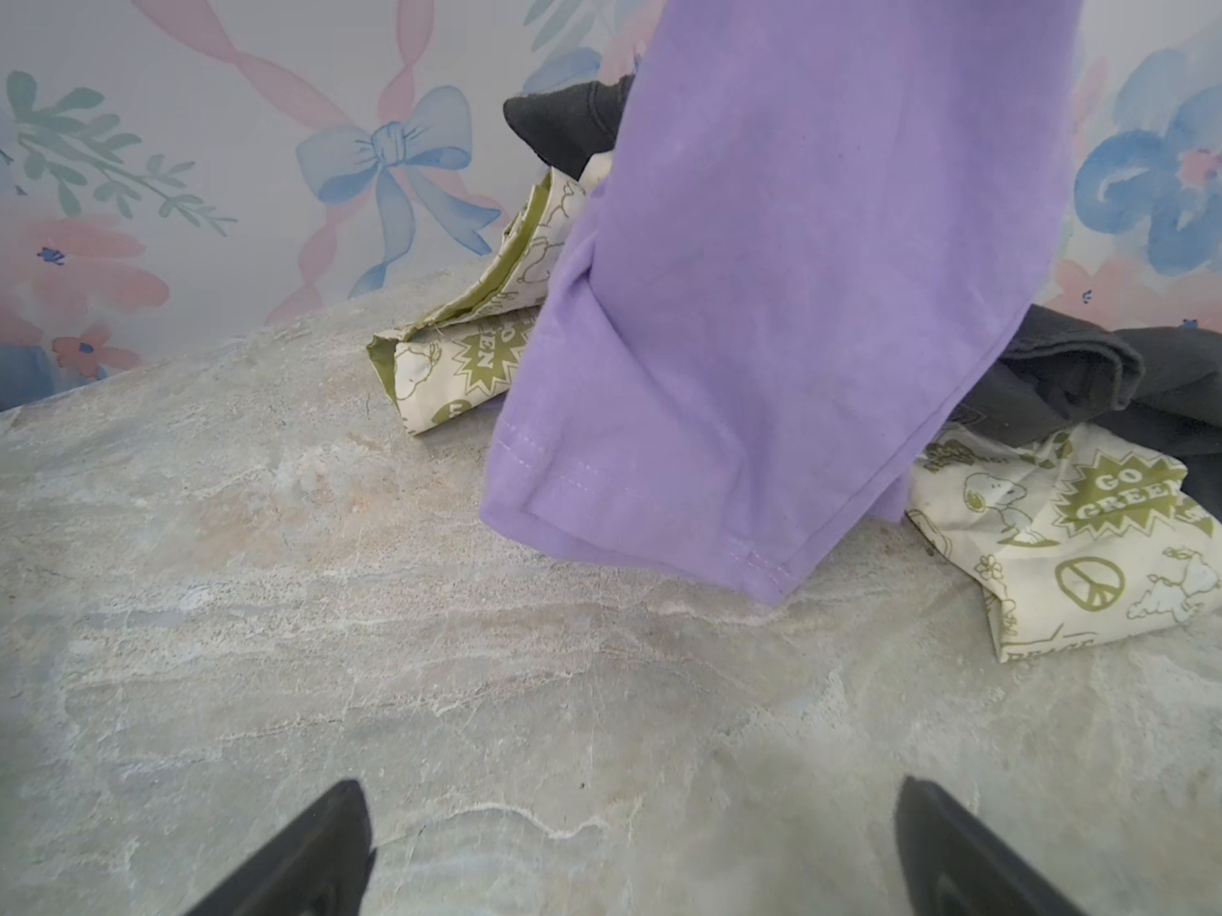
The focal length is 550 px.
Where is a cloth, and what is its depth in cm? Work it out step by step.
Position in the image: (1097, 558)
Endpoints: (979, 582), (1175, 459)
Size in pixels = √((1175 - 979)² + (582 - 459)²) = 231 px
Real size ≈ 12.9 cm
Distance = focal length · real size / size in pixels = 550 · 12.9 / 231 = 30.7 cm
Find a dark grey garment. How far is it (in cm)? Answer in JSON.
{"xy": [1031, 400], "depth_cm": 31.2}
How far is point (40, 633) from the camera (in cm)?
29.0
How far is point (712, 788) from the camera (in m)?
0.26
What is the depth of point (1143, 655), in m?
0.32
